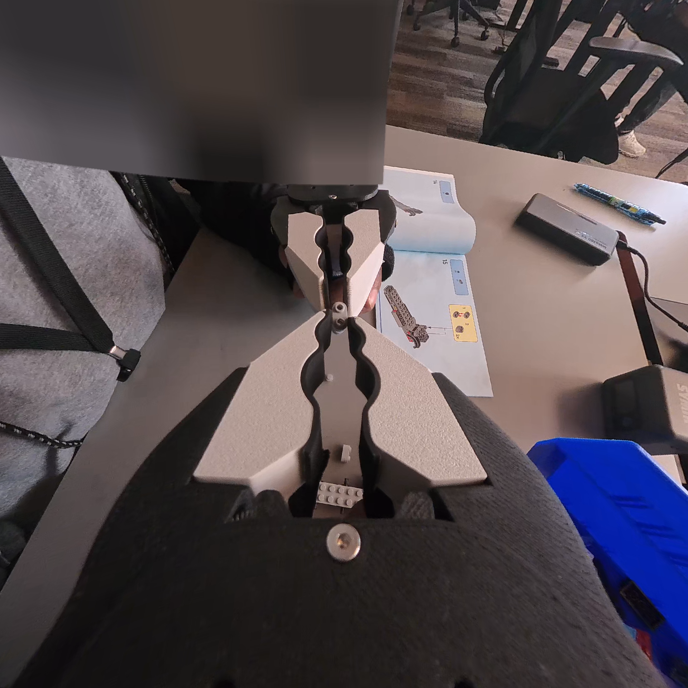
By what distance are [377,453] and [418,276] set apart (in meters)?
0.336

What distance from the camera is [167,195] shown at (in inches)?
12.82

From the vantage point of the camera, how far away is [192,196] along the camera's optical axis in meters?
0.348

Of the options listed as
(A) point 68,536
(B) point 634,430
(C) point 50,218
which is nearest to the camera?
(C) point 50,218

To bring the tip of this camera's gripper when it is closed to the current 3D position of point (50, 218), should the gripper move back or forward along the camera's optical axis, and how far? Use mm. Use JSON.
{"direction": "forward", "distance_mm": 57}

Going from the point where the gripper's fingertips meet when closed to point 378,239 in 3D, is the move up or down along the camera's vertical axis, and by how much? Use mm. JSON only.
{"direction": "up", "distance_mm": 54}

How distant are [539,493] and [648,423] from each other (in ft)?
1.039

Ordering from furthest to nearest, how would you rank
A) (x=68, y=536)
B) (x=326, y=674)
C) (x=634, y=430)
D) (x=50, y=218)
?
(x=634, y=430)
(x=68, y=536)
(x=50, y=218)
(x=326, y=674)

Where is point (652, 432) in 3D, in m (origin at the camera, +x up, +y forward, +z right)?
(-0.081, 0.264, 0.281)

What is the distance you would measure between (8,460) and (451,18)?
4256mm

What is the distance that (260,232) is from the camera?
32.8cm

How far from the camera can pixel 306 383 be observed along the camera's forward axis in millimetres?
94

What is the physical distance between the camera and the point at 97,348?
23.6 cm

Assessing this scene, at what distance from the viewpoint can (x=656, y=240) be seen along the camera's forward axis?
1.448 ft

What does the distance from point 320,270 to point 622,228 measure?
0.540 meters

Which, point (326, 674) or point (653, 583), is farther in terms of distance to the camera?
point (653, 583)

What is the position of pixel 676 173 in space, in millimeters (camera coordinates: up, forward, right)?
(1171, 1984, 2285)

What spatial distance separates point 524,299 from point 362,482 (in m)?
0.306

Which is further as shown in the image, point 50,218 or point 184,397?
point 184,397

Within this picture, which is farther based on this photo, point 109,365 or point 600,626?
point 109,365

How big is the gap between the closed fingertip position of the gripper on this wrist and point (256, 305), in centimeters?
21.5

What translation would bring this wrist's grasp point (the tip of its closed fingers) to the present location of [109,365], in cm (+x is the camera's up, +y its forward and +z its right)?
(-3.4, 10.4, -20.8)

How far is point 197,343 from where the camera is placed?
0.315 metres

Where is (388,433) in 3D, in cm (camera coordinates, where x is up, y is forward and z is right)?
(-2.3, 7.5, 1.2)

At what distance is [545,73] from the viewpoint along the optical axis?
1.188m

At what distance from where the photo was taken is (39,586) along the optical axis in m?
0.222

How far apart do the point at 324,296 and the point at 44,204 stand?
22.0 centimetres
